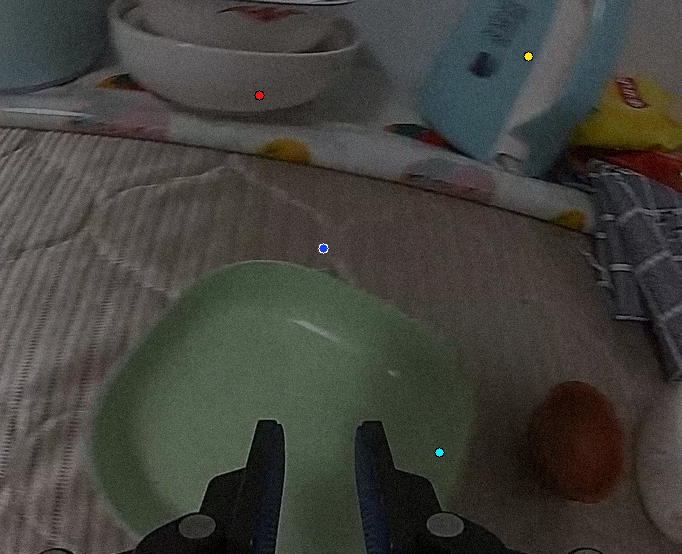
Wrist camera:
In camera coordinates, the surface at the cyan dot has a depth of 18.7 cm.
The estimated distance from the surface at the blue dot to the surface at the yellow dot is 22.2 cm.
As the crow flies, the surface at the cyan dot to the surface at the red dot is 24.3 cm.
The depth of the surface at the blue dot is 29.5 cm.
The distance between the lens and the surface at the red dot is 29.8 cm.
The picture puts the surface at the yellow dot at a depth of 32.1 cm.
